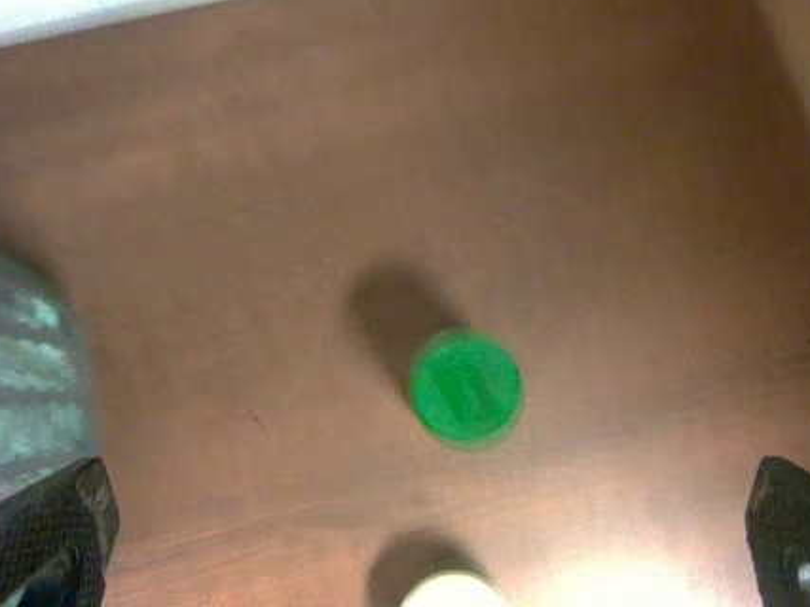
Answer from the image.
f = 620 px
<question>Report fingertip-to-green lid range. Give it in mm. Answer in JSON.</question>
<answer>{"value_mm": 271}</answer>
